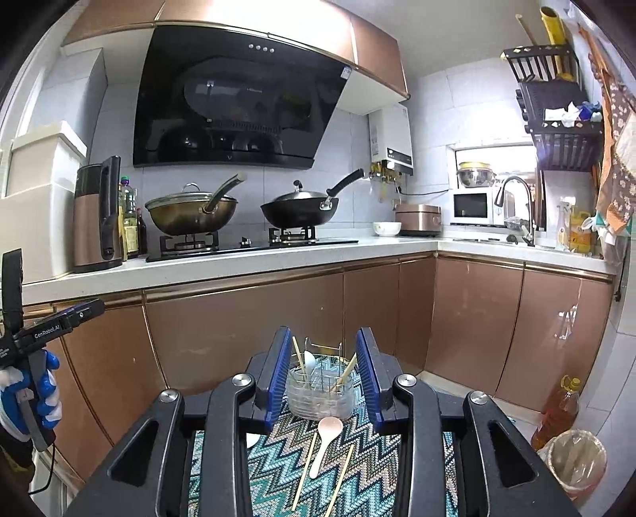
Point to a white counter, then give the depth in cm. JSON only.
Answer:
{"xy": [278, 258], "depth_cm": 61.4}

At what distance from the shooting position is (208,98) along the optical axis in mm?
630

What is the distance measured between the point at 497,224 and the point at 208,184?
1620 mm

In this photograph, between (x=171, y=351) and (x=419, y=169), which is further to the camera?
(x=419, y=169)

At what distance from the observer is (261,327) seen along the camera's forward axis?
61.6 cm

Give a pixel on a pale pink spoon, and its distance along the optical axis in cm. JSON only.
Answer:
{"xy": [328, 438], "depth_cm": 40.1}

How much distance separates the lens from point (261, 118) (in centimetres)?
81.1

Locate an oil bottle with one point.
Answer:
(557,414)

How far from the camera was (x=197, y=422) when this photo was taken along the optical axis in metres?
0.07

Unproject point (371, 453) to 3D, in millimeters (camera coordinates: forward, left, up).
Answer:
(360, -90, -342)

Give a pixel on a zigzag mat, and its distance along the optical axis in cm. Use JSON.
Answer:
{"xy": [358, 449], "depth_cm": 37.2}

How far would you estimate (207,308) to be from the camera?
52.2 centimetres

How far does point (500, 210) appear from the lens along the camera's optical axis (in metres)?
1.19

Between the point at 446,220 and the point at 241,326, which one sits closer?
the point at 241,326

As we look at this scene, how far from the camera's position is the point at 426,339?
1.17 m

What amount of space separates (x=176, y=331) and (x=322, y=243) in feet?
1.75

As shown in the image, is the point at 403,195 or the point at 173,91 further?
the point at 403,195

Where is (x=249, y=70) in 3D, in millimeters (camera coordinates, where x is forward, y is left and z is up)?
(640, 272, 728)

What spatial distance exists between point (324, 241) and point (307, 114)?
1.940 ft

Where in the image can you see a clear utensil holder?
[320, 392]

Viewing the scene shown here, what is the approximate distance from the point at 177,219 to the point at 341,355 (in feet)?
2.27

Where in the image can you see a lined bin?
(576, 457)

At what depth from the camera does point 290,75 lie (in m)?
0.74
